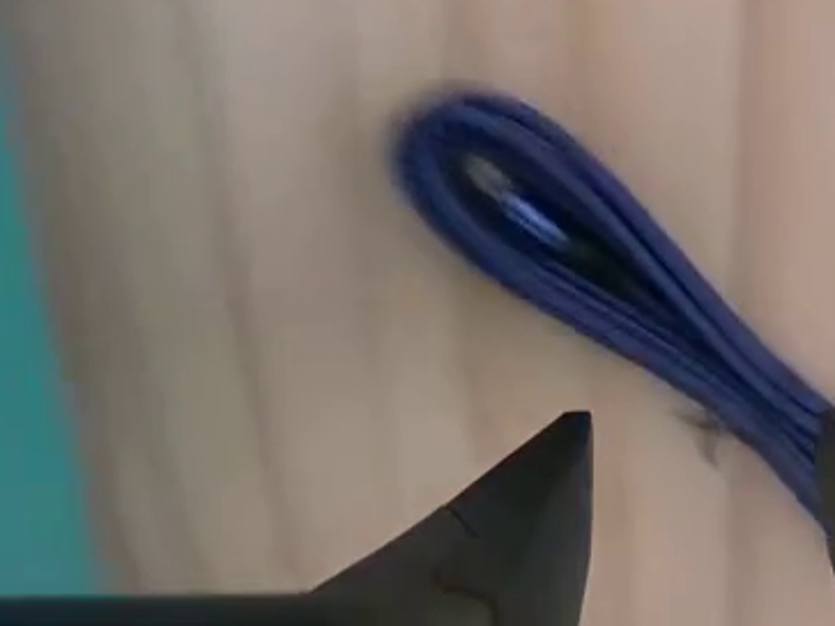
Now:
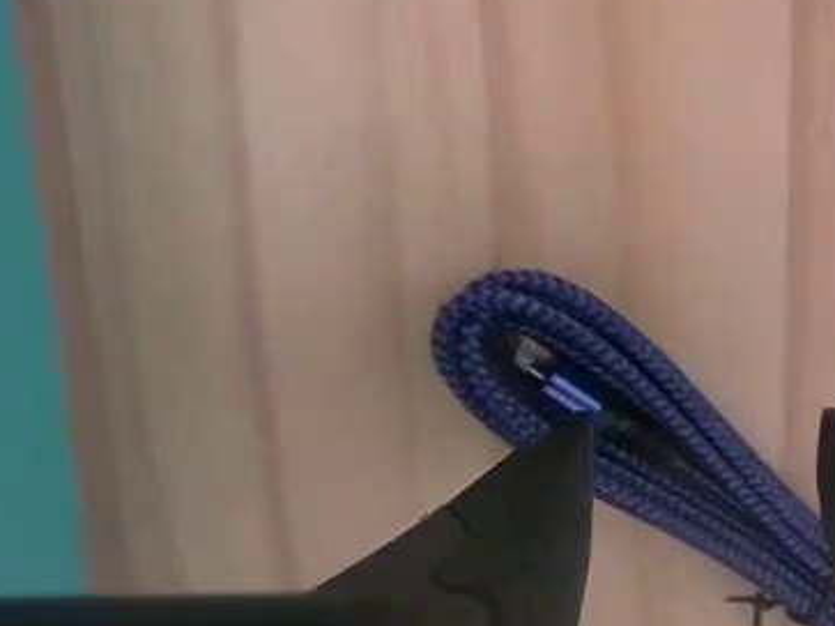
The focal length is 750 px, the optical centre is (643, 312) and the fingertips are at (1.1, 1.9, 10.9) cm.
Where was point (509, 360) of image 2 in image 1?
[469, 179]
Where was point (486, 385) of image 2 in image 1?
[451, 209]
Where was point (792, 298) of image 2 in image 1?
[742, 138]
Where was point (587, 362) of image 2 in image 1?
[551, 193]
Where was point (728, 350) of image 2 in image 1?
[679, 186]
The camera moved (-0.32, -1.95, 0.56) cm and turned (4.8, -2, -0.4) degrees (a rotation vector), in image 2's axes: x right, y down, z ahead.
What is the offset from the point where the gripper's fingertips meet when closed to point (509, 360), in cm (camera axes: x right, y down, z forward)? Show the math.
Match in image 1: (469, 179)
Lens distortion: small
With the camera's turn undone = (469, 179) rotated by (-4.8, 2, 0.4) degrees = (499, 243)
Parallax in y = 243 - 360 = -117 px
Pixels from centre = 243 - 312 = -69 px
Depth = (focal length * move down - pixels from centre * move ahead) / parallax = (750 * (-1.95) - (-69) * 0.56) / (-117) = (-1462.5 - (-38.64)) / (-117) = -1423.86 / (-117) = 12.2 cm
Right of the camera = (x - centre x) * depth / focal length = (509 - 643) * 12.2 / 750 = -2.2 cm
Down from the camera = (y - centre y) * depth / focal length = (360 - 312) * 12.2 / 750 = 0.8 cm
From the fingertips = (right, down, depth) - fingertips = (-2.2, 0.8, 12.2) - (1.1, 1.9, 10.9) = (-3.3, -1.1, 1.3) cm
Between the fingers? maybe
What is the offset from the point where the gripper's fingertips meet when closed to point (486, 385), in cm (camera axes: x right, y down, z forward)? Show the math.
Match in image 1: (451, 209)
Lens distortion: small
With the camera's turn undone = (451, 209) rotated by (-4.8, 2, 0.4) degrees = (481, 272)
Parallax in y = 272 - 385 = -113 px
Pixels from centre = 272 - 312 = -40 px
Depth = (focal length * move down - pixels from centre * move ahead) / parallax = (750 * (-1.95) - (-40) * 0.56) / (-113) = (-1462.5 - (-22.4)) / (-113) = -1440.1 / (-113) = 12.7 cm
Right of the camera = (x - centre x) * depth / focal length = (486 - 643) * 12.7 / 750 = -2.7 cm
Down from the camera = (y - centre y) * depth / focal length = (385 - 312) * 12.7 / 750 = 1.2 cm
From the fingertips = (right, down, depth) - fingertips = (-2.7, 1.2, 12.7) - (1.1, 1.9, 10.9) = (-3.8, -0.7, 1.8) cm
Between the fingers? no
